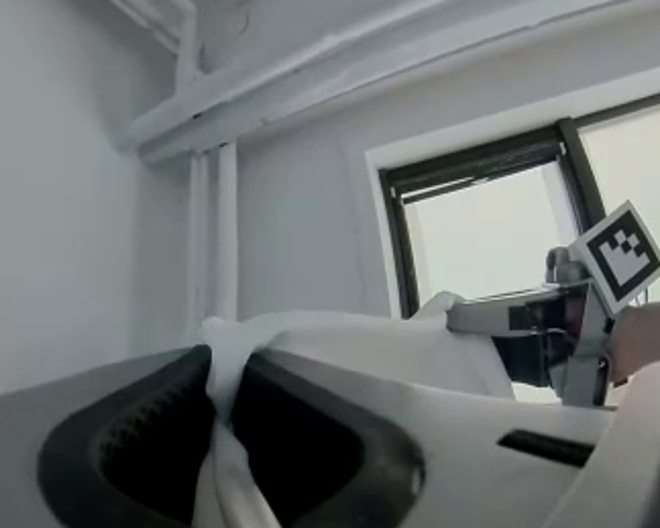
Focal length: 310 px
whats closer to the camera the surface at (x=51, y=339) or the surface at (x=390, y=86)

The surface at (x=51, y=339).

Compute the depth of the surface at (x=412, y=280) in camera coordinates.

1.57 metres.

I need to know: is the surface at (x=3, y=180) over 0.39 metres from the camera?

Yep.

What is the direct line distance between the surface at (x=390, y=86) and the surface at (x=294, y=253)?

0.91 metres.

Tell me how far into the scene the surface at (x=35, y=241) sits, measured from the camera.

0.88 metres.

Give me the direct distance from the surface at (x=412, y=280) to the surface at (x=35, y=241).

1.72 metres.

Give the depth of the surface at (x=153, y=329) relative to the camera.

1.49 metres.

What's the depth to the surface at (x=294, y=253)?

1.45 metres.

